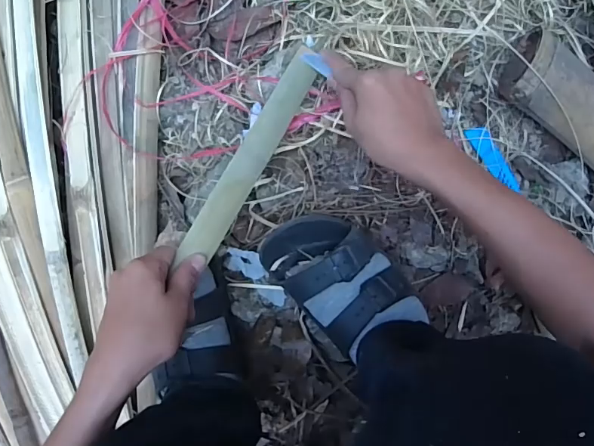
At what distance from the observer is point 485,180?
14.02 inches

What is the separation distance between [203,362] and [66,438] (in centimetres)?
18.7

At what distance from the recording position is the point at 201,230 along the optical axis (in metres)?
0.407

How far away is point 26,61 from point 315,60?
312mm

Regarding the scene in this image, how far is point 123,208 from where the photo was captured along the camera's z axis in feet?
1.595

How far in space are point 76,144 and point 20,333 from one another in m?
0.233

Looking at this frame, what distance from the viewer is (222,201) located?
0.416 metres

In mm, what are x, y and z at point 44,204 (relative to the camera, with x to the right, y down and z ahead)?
(-272, -21, 450)

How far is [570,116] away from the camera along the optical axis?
1.335ft

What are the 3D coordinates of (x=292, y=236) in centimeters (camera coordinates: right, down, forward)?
(-0.5, 1.4, 47.4)

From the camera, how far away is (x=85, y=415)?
29.4 cm

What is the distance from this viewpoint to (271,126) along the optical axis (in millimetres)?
431

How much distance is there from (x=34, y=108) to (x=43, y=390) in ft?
1.102

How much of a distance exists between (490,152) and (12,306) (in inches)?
22.58

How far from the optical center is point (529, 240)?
335 mm

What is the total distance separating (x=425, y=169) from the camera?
37.2cm

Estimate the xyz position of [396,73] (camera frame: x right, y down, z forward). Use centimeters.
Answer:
(9.0, -13.2, 39.3)

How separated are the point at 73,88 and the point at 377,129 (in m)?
0.322
